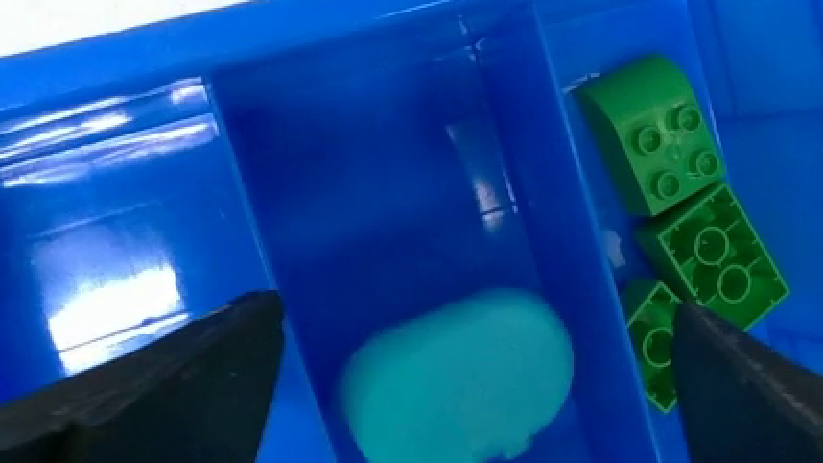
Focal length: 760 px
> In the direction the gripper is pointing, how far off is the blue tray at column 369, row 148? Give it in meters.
roughly 0.09 m
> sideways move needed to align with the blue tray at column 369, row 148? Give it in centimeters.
4 cm left
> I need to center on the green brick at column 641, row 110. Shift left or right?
right
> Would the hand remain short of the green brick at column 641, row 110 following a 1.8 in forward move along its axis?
yes
